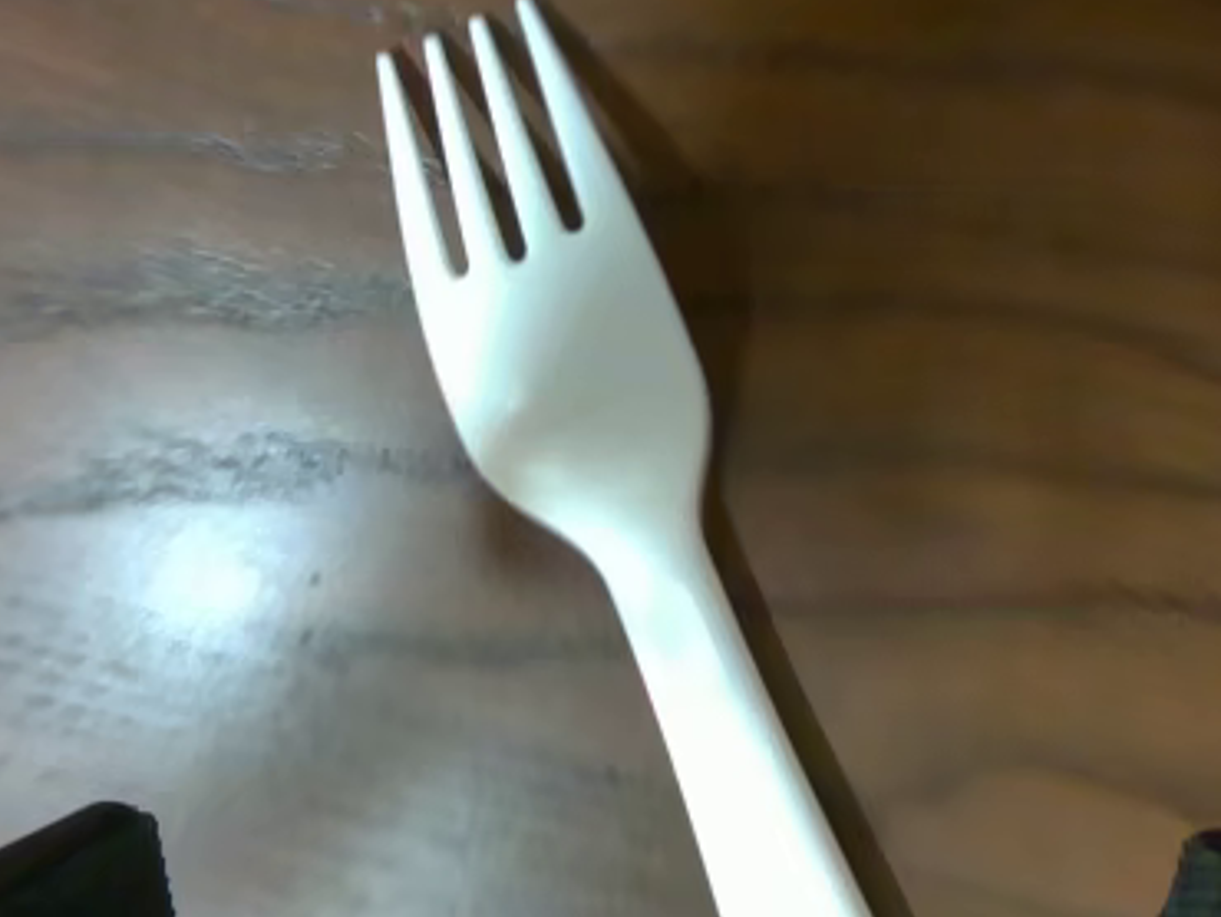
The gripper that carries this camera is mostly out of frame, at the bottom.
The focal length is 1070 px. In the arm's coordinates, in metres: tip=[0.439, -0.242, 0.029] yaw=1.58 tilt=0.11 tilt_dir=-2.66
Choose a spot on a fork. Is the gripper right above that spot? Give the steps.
Fork: at (569, 371)
Going straight down, the gripper lands at: (672, 701)
Gap right in the image ≈ -0.011 m
Gap up in the image ≈ 0.042 m
Image right, in the arm's axes = (cos(yaw), sin(yaw)) = (cos(1.58), sin(1.58)) = (-0.009, 1.000)
Image up, in the arm's axes = (-sin(yaw), cos(yaw)) = (-1.000, -0.009)
Move = gap right × image right + gap up × image up = -0.011 × (-0.009, 1.000) + 0.042 × (-1.000, -0.009) = (-0.042, -0.011) m
Target = tip + move = (0.439, -0.242) + (-0.042, -0.011) = (0.397, -0.253) m
Length of the move = √((-0.042)² + (-0.011)²) = 0.043 m
Lined up (within 0.02 m)? 0.043 ≥ 0.02, so no
